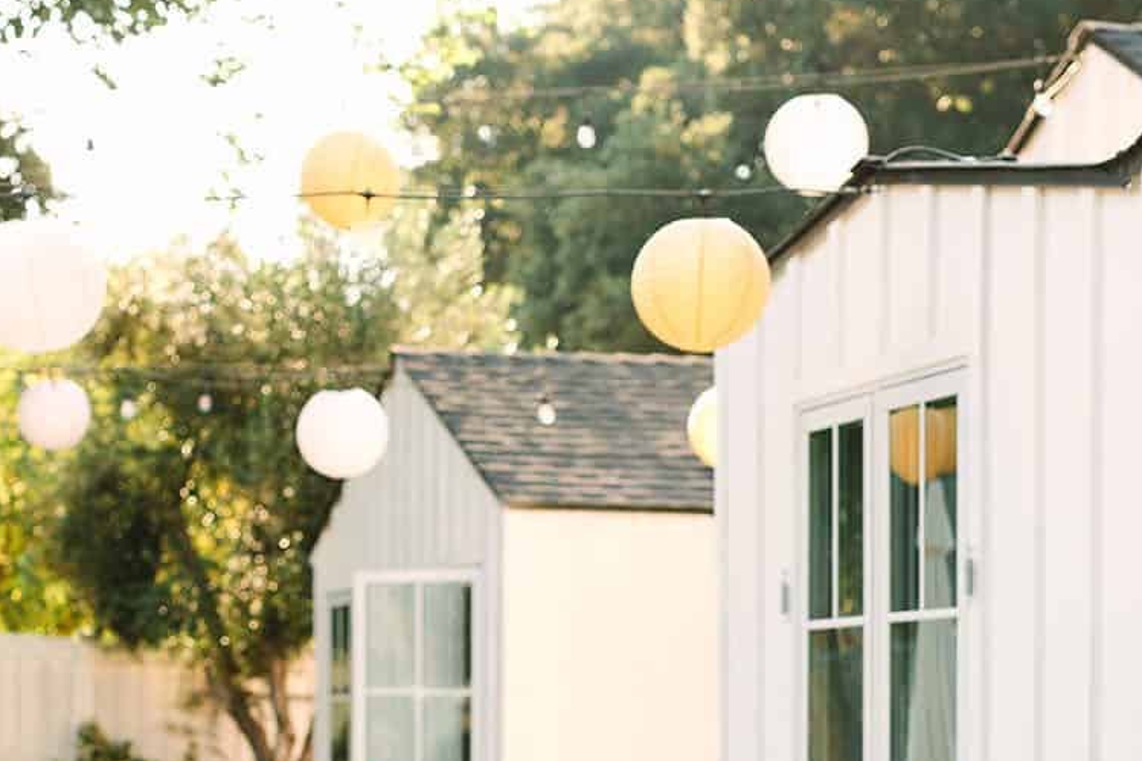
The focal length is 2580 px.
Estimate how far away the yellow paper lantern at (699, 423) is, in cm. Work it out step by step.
Edges: (708, 386), (707, 469)
Physical span ≈ 32.1 cm
Apparent span = sqrt((708 - 707)^2 + (469 - 386)^2) = 83 px
Depth = focal length * physical span / apparent span = 2580 * 32.1 / 83 = 997.8 cm
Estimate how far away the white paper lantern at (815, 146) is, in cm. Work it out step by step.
Edges: (762, 146), (869, 146)
Physical span ≈ 29.8 cm
Apparent span = 869 - 762 = 107 px
Depth = focal length * physical span / apparent span = 2580 * 29.8 / 107 = 718.5 cm
